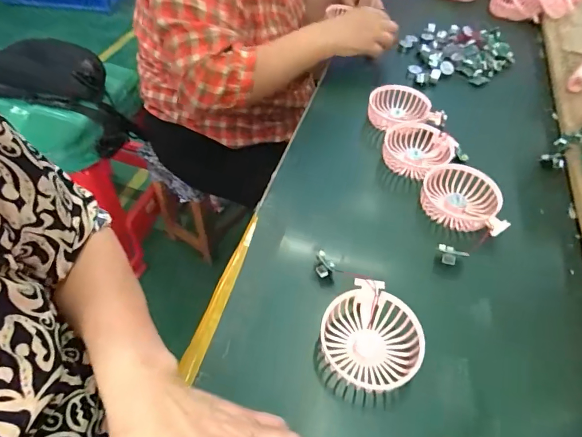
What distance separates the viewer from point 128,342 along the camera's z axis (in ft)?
0.977

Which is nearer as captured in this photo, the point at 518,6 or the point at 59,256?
the point at 59,256

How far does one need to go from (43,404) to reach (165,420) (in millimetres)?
90

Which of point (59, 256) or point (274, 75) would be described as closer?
point (59, 256)

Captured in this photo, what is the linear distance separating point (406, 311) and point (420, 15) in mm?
801

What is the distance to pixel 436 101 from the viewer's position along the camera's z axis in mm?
658

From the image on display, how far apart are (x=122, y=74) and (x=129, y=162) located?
404mm

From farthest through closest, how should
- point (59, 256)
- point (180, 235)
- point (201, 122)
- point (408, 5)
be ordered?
point (180, 235) > point (408, 5) > point (201, 122) > point (59, 256)

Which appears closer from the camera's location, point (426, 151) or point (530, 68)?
point (426, 151)

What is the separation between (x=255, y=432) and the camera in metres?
0.273

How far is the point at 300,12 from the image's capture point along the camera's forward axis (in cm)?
85.2

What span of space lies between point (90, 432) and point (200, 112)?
576mm

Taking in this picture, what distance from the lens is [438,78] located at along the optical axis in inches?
25.87

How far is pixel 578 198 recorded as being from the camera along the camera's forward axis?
48.3 centimetres

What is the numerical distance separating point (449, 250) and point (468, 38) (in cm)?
48.2

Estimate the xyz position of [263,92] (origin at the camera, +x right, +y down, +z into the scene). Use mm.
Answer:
(-48, -220, 687)

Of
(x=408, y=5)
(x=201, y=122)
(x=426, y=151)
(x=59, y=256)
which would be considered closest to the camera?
(x=59, y=256)

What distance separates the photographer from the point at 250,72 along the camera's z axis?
0.612m

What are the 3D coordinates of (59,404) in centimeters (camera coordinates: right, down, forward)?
(-18.5, 14.8, 31.3)

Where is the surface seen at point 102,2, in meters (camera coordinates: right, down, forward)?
(-1.081, -1.242, 2.250)

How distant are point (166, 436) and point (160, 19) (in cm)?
57.3

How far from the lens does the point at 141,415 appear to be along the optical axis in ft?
0.860

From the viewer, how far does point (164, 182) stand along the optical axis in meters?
1.023
